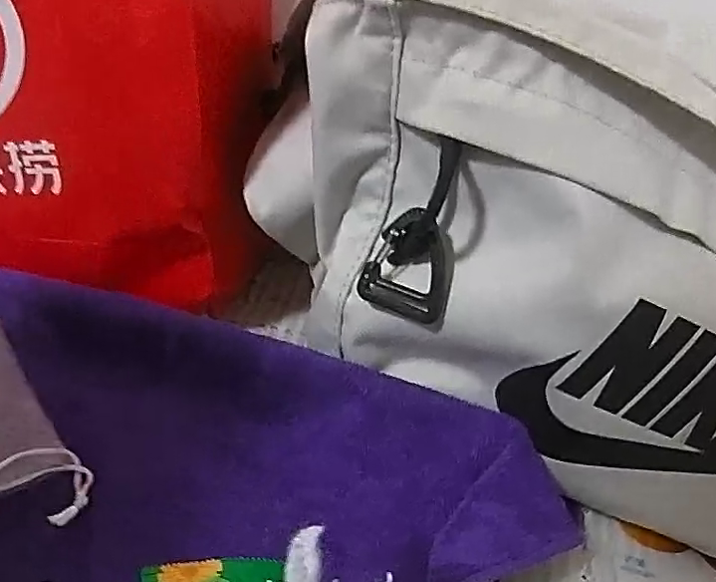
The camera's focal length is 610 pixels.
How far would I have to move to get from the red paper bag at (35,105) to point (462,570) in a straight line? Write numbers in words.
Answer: Twenty-four centimetres.
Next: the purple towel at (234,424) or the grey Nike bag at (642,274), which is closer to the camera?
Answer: The grey Nike bag.
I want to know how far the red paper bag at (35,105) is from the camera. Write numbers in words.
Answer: Twenty-three centimetres.
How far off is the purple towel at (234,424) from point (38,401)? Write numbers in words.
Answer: Nine centimetres.
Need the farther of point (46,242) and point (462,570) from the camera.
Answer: Point (46,242).
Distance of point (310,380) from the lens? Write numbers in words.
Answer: Twenty-four centimetres.
